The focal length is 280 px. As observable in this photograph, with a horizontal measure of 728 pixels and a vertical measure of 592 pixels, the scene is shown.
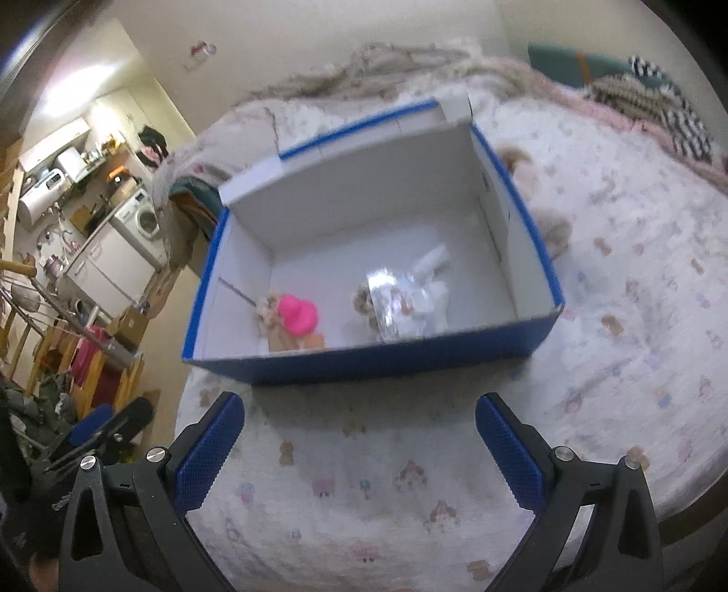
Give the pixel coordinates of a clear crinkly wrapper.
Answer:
(401,303)

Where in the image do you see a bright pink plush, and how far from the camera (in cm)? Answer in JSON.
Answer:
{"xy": [298, 313], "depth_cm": 33.1}

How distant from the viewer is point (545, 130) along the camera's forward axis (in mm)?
482

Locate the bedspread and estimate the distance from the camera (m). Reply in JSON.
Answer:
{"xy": [410, 478], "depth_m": 0.213}

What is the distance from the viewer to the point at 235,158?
23.92 inches

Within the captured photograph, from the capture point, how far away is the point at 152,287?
85.14 inches

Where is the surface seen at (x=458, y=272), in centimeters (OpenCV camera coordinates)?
(10.9, -5.0, 30.2)

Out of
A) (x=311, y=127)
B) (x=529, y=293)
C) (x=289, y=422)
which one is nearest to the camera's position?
(x=529, y=293)

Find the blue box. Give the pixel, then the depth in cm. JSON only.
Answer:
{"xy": [378, 364], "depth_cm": 23.0}

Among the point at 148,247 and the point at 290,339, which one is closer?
the point at 290,339

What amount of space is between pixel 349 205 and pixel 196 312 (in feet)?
0.774

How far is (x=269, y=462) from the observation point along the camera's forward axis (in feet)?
0.869

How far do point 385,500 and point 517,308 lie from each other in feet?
0.736

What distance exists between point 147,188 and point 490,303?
136.56 inches

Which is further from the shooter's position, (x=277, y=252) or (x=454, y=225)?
(x=277, y=252)

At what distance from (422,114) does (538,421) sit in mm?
517

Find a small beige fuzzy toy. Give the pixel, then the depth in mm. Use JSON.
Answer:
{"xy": [269, 308], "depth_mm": 360}

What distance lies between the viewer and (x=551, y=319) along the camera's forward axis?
0.153 m

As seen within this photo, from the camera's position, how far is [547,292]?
0.513 feet

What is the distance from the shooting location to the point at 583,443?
0.167 m

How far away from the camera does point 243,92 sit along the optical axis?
116.7cm

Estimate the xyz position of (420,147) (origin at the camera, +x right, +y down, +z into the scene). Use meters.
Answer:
(0.066, -0.192, 0.272)
